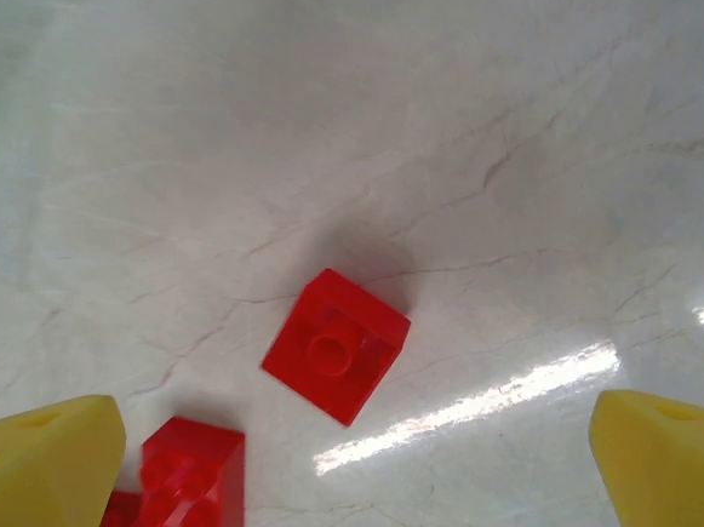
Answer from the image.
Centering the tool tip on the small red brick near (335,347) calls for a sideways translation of 0.5 centimetres left.
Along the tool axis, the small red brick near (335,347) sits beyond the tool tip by 4.1 centimetres.
